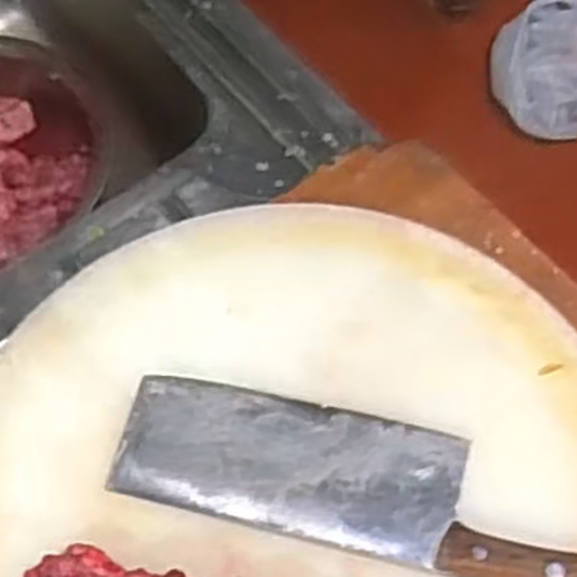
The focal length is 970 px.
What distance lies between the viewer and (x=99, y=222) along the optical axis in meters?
0.765

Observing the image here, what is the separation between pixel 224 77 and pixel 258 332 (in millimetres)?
298

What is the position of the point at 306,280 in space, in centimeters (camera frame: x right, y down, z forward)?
(1.2, -0.5, 61.5)

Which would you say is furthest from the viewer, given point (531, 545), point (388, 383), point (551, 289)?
point (551, 289)

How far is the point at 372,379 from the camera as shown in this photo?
59.4 centimetres

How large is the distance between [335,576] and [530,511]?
0.118 metres

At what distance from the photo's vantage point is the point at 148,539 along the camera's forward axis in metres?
0.554

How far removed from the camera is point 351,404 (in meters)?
0.589

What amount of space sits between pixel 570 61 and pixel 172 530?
4.643 feet

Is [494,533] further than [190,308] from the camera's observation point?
No

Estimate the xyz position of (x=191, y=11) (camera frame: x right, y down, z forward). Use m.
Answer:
(-0.083, -0.236, 0.847)

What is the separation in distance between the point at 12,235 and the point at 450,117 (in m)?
1.229

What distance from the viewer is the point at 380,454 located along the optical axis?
1.855 feet

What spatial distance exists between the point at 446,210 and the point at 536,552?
27.0 cm

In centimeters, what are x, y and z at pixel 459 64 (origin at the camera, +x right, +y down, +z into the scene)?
(32.0, -41.7, 185.9)

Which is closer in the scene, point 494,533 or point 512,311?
point 494,533

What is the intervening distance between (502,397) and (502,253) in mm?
140

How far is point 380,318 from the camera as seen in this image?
612mm

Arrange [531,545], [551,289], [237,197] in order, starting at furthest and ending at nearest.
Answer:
1. [237,197]
2. [551,289]
3. [531,545]

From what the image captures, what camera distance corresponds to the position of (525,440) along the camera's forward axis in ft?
1.881

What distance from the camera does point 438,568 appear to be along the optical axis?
0.525 m

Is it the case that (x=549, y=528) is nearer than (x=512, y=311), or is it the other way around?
(x=549, y=528)

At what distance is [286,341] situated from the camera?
60.1 centimetres
